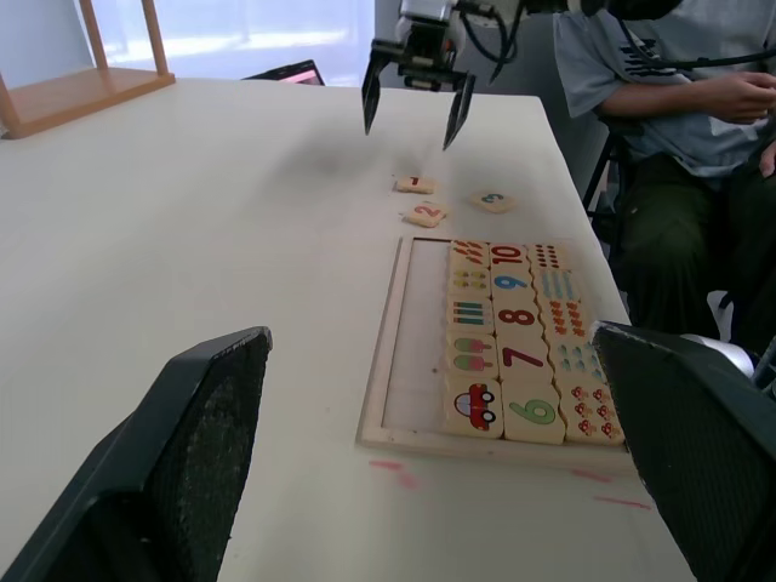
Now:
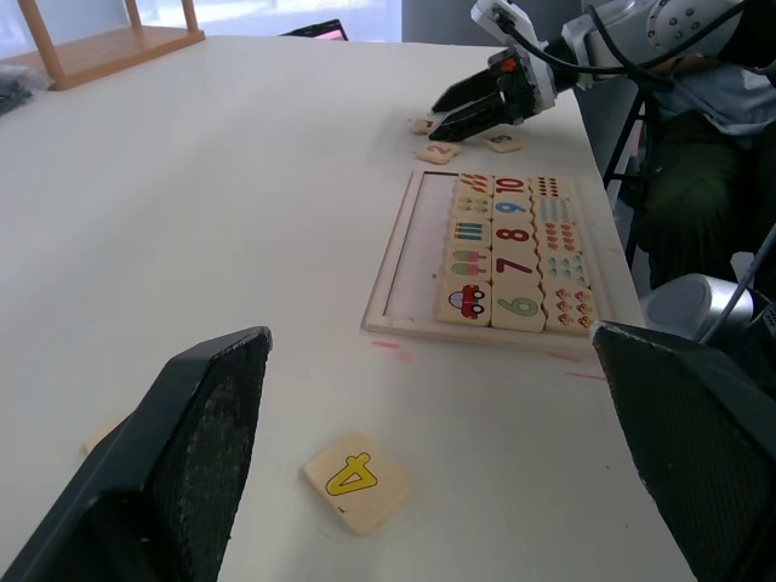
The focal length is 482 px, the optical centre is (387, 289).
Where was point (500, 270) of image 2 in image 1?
[507, 364]
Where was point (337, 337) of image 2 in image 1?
[329, 456]
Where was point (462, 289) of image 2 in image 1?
[468, 389]
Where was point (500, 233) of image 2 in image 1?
[502, 315]
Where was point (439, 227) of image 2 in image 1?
[435, 307]
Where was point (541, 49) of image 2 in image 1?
moved
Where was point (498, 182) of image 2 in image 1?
[494, 251]
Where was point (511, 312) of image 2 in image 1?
[525, 419]
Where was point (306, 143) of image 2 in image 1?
[284, 203]
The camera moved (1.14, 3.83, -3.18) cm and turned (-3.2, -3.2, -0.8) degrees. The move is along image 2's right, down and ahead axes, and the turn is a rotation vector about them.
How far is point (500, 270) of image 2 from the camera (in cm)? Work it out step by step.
Same point in image 1: (507, 364)
Lens distortion: small
Without the rotation = (507, 364) rotated by (3.2, 3.2, 0.8) degrees = (534, 339)
Disparity in y = 339 − 270 = 69 px
Pixels from centre = 339 − 289 = 50 px
Depth = (focal length × move down − pixels from centre × move ahead) / disparity = (482 × 3.83 − 50 × (-3.18)) / 69 = (1846.06 − (-159)) / 69 = 2005.06 / 69 = 29.1 cm
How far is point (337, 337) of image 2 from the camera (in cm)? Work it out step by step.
Same point in image 1: (329, 456)
Lens distortion: small
Without the rotation = (329, 456) rotated by (3.2, 3.2, 0.8) degrees = (355, 425)
Disparity in y = 425 − 337 = 88 px
Pixels from centre = 425 − 289 = 136 px
Depth = (focal length × move down − pixels from centre × move ahead) / disparity = (482 × 3.83 − 136 × (-3.18)) / 88 = (1846.06 − (-432.48)) / 88 = 2278.54 / 88 = 25.9 cm
